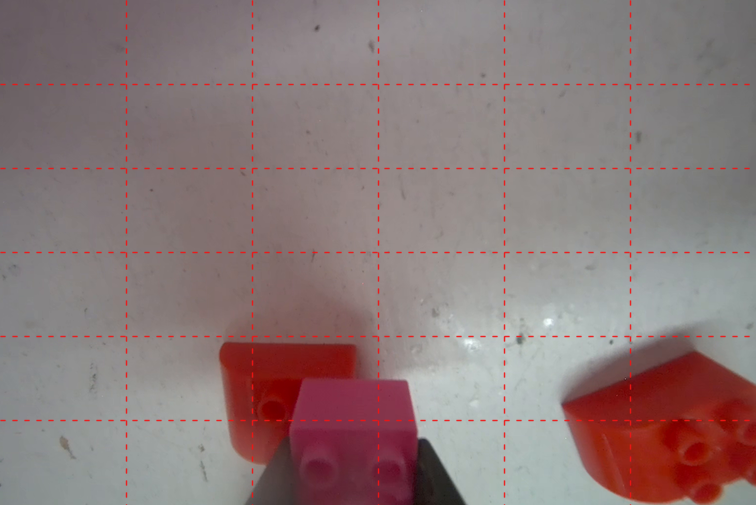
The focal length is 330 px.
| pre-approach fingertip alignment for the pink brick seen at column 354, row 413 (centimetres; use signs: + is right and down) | +0.1, -2.0 |
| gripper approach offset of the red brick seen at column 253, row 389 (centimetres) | 1.5 |
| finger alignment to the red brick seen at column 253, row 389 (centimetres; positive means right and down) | -3.0, -1.0 |
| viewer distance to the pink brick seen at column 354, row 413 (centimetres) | 8.3 |
